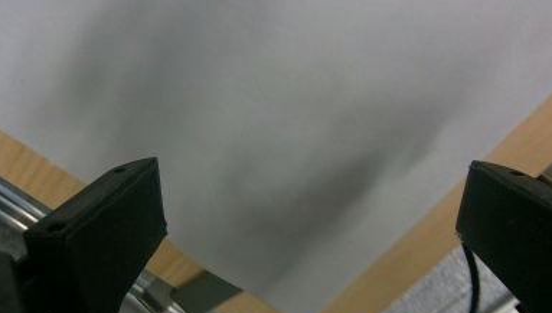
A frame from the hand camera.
camera-to-surface at (x=26, y=103) distance	147mm.
closer: the surface at (x=244, y=269) or the surface at (x=510, y=104)	The surface at (x=510, y=104).
nearer to lens (the surface at (x=65, y=106) / the surface at (x=551, y=38))	The surface at (x=551, y=38).
the surface at (x=75, y=64) distance to camera	141mm.
depth reading for the surface at (x=339, y=103)	136mm.
real distance the surface at (x=244, y=269) to the surface at (x=75, y=64)	126mm.
